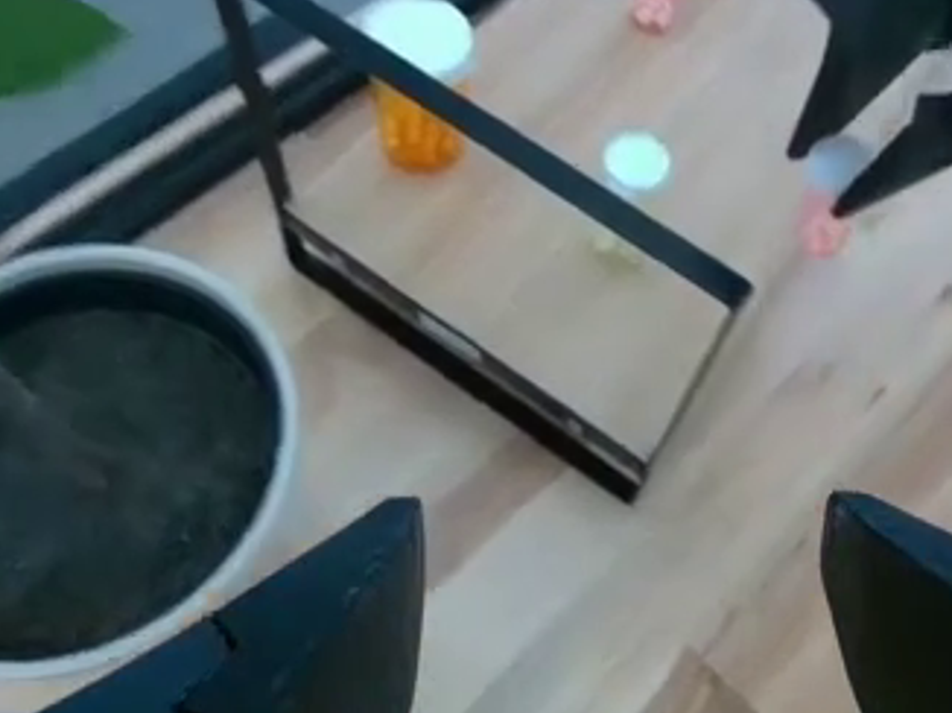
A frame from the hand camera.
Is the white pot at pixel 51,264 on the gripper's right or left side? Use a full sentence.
In the photo, the white pot at pixel 51,264 is found to the left of the gripper.
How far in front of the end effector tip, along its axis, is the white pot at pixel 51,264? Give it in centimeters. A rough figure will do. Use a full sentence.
The forward offset of the white pot at pixel 51,264 from the gripper's fingertips along the gripper's pointing direction is 19 cm.
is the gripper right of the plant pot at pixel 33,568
Yep.
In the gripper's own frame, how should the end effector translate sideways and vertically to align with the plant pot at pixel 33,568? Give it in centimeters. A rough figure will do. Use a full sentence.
To center the plant pot at pixel 33,568 on the tool axis, the gripper moves 16 cm left and 9 cm down.
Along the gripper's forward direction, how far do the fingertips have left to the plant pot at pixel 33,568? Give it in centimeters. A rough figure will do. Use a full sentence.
Along where the gripper points, the separation between its tips and the plant pot at pixel 33,568 is 14 cm.
